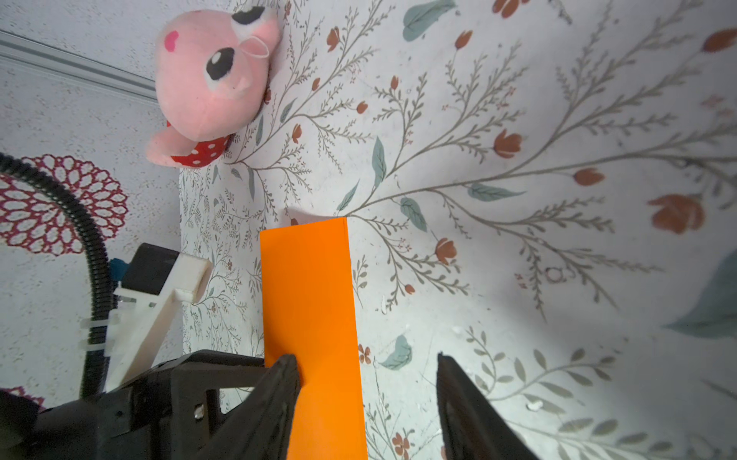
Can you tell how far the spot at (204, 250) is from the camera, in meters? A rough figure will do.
It's roughly 0.41 meters from the lens.
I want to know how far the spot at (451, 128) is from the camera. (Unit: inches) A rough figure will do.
5 inches or so.
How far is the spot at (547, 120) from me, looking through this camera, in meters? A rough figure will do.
I'd say 0.10 meters.
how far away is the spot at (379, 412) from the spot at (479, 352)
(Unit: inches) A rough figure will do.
About 3 inches, straight-line.
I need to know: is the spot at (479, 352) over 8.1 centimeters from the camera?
Yes
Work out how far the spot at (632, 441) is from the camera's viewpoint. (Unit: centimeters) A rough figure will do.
I'd say 9 centimeters.
